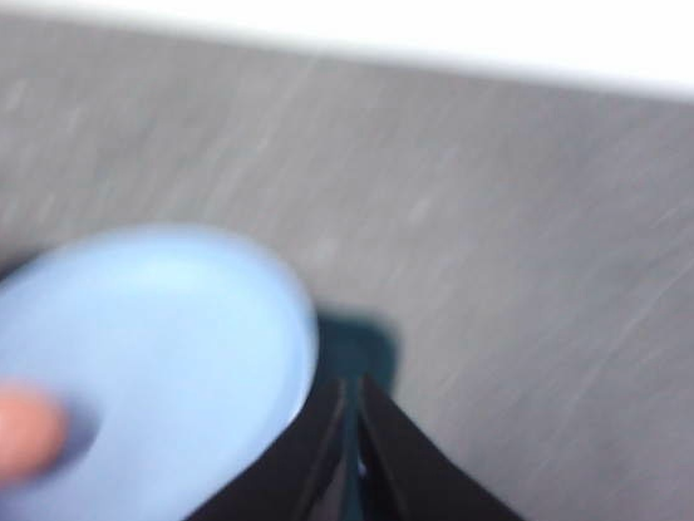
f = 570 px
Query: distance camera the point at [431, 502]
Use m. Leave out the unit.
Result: 0.074
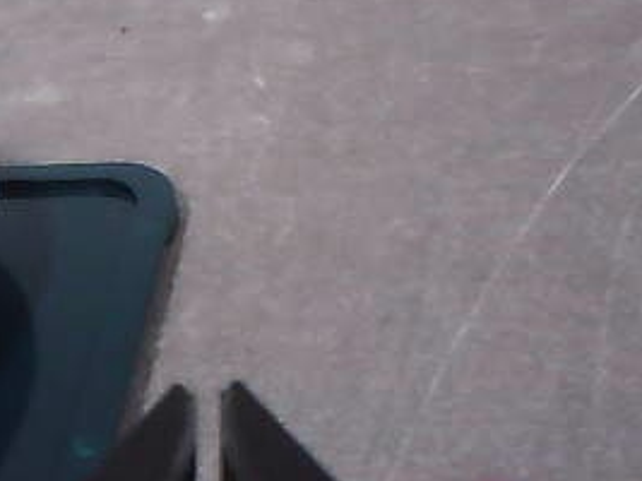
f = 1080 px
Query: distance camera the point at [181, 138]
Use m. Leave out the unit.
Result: 0.387
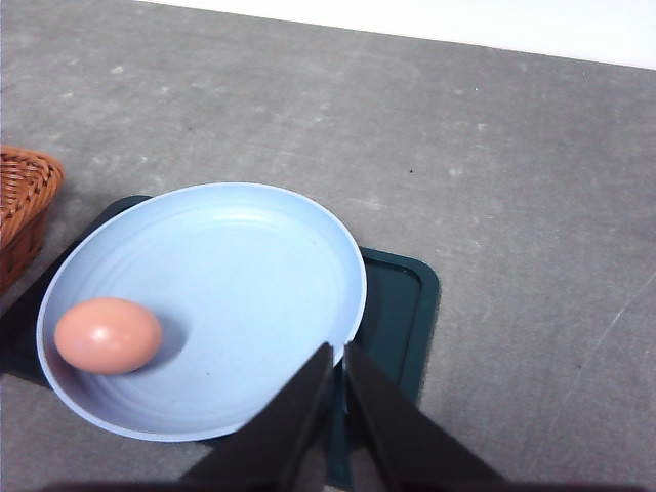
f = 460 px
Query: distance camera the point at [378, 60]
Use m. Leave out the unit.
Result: 0.578
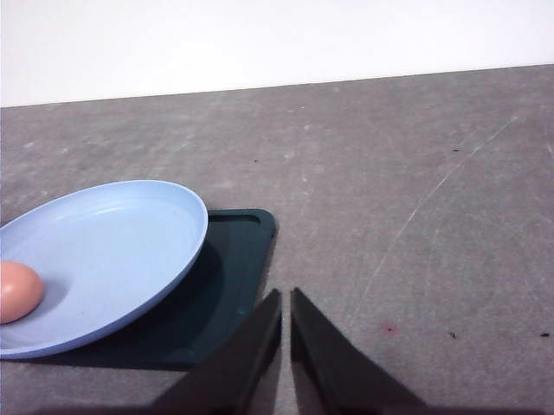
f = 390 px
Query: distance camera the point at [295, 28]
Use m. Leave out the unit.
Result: 0.642
